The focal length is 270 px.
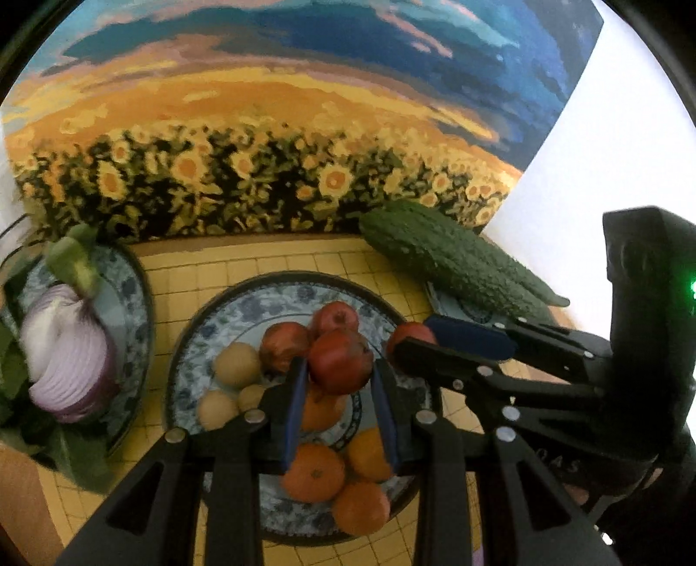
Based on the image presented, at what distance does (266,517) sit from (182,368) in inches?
3.89

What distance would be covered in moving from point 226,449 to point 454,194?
0.275 metres

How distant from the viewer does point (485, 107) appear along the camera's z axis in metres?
0.154

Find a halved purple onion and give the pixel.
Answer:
(65,348)

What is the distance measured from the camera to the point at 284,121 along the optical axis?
14.2 centimetres

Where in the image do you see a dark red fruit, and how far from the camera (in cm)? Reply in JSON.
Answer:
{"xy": [338, 355], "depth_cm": 11.0}

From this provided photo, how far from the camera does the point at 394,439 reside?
0.073 metres

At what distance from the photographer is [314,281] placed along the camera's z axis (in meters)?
0.186

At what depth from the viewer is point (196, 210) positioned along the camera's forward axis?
0.176 m

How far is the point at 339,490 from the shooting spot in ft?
0.374

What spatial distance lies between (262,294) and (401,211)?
0.418 ft

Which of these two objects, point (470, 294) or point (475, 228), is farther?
point (475, 228)

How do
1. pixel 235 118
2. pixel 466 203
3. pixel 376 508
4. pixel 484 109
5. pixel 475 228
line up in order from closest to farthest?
pixel 376 508 < pixel 235 118 < pixel 484 109 < pixel 466 203 < pixel 475 228

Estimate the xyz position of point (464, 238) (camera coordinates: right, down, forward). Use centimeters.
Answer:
(11.5, -5.3, 21.7)

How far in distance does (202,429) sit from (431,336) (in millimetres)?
142

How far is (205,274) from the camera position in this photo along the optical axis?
0.593 feet

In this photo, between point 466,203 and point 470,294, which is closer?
point 470,294

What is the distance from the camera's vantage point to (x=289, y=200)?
0.650 ft

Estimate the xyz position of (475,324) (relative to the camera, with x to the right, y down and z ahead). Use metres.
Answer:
(0.083, 0.016, 0.144)
